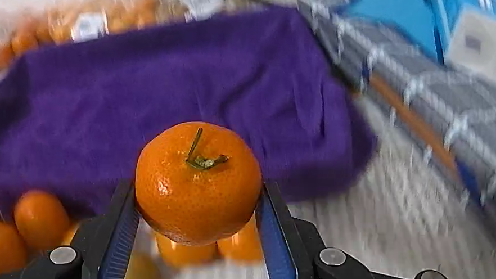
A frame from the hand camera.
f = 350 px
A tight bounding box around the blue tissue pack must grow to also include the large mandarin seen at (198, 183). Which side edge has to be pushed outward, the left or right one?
left
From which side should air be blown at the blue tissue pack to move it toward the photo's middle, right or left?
right
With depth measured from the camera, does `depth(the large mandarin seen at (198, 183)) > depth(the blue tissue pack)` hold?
no
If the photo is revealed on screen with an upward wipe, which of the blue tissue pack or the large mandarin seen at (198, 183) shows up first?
the large mandarin
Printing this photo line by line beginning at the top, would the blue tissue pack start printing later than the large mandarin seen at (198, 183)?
no
